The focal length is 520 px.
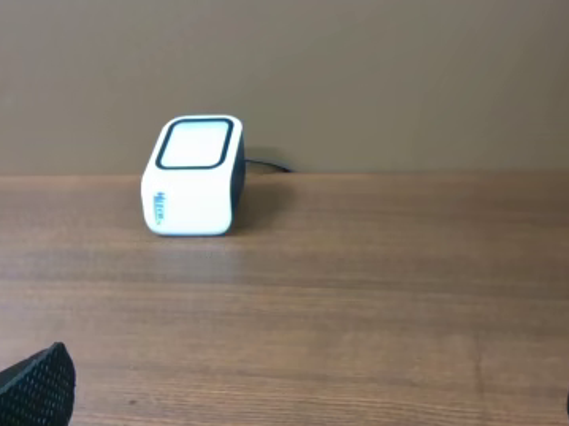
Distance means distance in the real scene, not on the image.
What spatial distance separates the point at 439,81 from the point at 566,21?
145 mm

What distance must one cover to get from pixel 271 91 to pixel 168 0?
0.151 meters

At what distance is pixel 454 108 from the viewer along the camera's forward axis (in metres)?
0.579

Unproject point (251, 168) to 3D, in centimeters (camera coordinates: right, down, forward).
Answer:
(-4.1, -5.7, 65.6)

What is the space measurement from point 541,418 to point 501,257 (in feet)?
0.574

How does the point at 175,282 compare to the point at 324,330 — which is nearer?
the point at 324,330

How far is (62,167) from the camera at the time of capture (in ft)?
2.290

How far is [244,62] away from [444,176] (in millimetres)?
271

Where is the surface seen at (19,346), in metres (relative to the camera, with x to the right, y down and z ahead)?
(-0.196, 0.098, 0.401)

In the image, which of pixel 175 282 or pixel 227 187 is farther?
pixel 227 187

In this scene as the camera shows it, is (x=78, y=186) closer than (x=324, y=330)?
No

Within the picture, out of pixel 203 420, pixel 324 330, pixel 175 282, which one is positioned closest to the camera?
pixel 203 420

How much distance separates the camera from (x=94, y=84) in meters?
0.635

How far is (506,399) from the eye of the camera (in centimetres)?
31.2

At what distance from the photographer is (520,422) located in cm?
29.8

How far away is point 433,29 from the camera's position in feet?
1.776

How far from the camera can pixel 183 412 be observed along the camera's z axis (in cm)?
33.0

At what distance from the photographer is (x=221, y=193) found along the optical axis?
50.2cm

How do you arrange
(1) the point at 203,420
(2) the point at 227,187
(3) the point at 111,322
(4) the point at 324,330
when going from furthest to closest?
(2) the point at 227,187
(3) the point at 111,322
(4) the point at 324,330
(1) the point at 203,420

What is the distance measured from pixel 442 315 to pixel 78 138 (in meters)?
0.510

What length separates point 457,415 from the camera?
306mm

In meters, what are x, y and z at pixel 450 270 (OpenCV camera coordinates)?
(0.144, 0.049, 0.436)

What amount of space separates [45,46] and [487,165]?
21.62 inches
